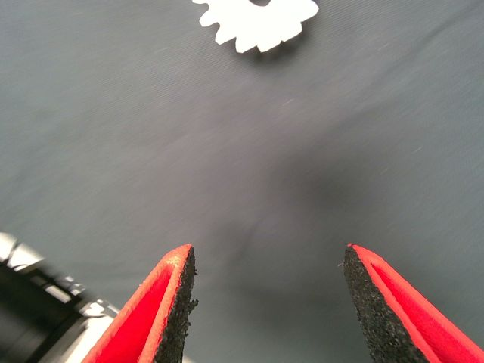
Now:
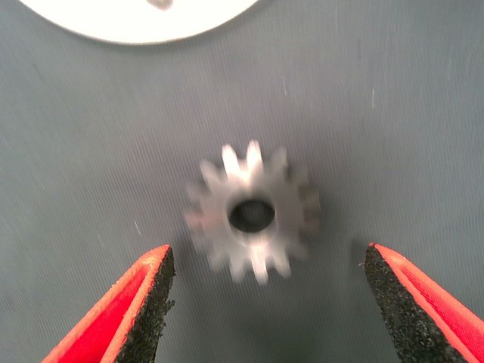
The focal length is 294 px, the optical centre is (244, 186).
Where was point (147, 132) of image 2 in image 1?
out of view
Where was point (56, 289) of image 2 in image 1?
[96, 115]
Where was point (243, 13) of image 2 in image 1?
out of view
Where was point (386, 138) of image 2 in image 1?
out of view
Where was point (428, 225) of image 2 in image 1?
[433, 11]
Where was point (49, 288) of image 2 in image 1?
[90, 115]
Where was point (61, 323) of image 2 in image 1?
[103, 147]
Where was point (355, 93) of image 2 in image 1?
out of view
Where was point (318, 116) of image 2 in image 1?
out of view
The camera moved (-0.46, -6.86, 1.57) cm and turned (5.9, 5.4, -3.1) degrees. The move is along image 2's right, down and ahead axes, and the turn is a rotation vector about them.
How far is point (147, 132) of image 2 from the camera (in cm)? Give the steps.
Same point in image 1: out of view, so can't triangulate
Depth by eye ≈ 11.2 cm
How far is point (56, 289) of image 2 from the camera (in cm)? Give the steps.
Same point in image 1: (96, 115)
Lens distortion: small
Without the rotation = (96, 115) rotated by (-5.9, -5.4, 3.1) degrees = (67, 135)
Shift in y = 135 - 289 = -154 px
Pixels from centre = 135 - 186 = -51 px
Depth = (focal length × move down - pixels from centre × move ahead) / shift = (294 × (-6.86) - (-51) × 1.57) / (-154) = (-2016.84 - (-80.07)) / (-154) = -1936.77 / (-154) = 12.6 cm
